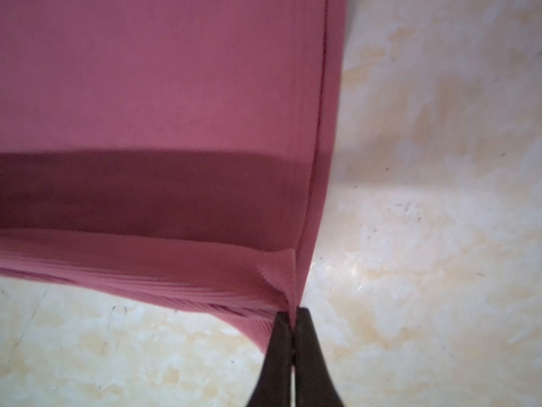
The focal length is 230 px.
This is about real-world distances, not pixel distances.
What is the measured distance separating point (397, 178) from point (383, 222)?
1.18 inches

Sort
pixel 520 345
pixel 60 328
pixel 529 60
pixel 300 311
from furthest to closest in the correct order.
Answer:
1. pixel 60 328
2. pixel 520 345
3. pixel 529 60
4. pixel 300 311

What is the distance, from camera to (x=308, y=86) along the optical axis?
131 millimetres

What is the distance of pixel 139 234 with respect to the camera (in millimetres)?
167

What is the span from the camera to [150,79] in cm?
14.0

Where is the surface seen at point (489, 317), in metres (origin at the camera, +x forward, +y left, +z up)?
(0.159, -0.166, -0.081)

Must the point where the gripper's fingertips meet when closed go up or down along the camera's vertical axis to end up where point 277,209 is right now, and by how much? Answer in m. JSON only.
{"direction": "up", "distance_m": 0.045}

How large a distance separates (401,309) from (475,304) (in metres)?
0.05

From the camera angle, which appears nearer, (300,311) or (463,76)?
(300,311)

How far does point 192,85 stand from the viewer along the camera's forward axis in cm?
13.7

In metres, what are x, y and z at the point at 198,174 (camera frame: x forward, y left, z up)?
(0.149, 0.045, 0.017)

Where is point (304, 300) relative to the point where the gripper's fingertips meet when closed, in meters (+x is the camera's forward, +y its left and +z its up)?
(0.082, -0.019, -0.022)

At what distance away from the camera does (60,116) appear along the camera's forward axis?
155 mm

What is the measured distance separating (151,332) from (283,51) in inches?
8.98

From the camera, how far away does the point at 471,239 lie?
14.6cm

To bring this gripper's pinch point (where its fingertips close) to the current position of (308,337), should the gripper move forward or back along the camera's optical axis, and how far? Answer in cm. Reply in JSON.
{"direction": "back", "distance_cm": 1.9}

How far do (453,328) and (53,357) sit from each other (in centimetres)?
34.8

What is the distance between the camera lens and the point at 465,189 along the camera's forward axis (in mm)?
138

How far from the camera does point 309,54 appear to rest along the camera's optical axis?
0.13 meters

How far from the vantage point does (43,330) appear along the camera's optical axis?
0.737 ft

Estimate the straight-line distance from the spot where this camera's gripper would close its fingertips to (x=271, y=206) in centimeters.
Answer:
7.3

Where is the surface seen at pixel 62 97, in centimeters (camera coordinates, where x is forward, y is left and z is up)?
(15.2, 12.7, 6.1)

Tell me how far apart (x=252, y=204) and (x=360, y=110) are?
88 mm

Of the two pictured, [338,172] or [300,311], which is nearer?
[300,311]

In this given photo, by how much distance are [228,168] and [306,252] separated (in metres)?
0.08

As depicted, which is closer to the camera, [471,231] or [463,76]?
[463,76]

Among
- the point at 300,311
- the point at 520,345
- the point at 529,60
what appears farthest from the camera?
the point at 520,345
